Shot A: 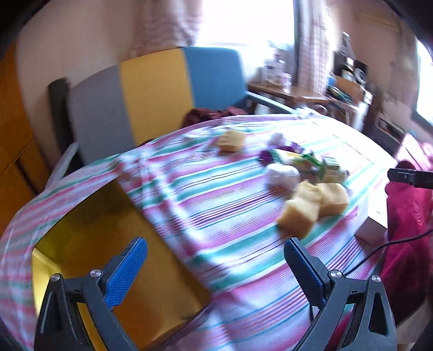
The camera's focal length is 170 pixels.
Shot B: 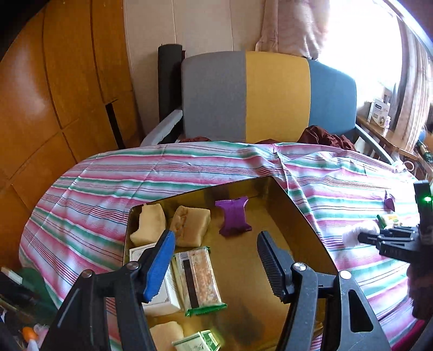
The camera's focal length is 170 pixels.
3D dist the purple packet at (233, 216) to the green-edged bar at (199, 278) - 11.5 cm
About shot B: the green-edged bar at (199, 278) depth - 20.1 cm
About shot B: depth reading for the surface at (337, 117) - 74.7 cm
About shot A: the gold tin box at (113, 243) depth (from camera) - 23.8 cm
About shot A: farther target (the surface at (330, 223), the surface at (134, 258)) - the surface at (330, 223)
